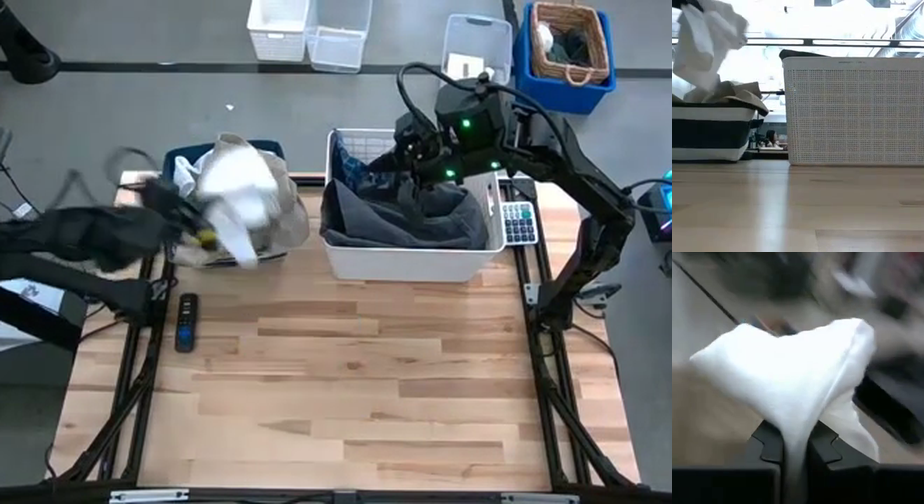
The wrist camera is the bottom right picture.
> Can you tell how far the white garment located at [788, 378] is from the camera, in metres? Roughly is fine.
roughly 0.09 m
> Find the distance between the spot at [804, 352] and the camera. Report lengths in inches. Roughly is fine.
roughly 4 in
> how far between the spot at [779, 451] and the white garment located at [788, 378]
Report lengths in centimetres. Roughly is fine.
roughly 3 cm
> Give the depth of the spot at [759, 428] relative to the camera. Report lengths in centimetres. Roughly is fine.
roughly 8 cm
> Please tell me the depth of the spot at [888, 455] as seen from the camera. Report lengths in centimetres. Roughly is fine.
roughly 31 cm
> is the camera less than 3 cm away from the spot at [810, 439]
no
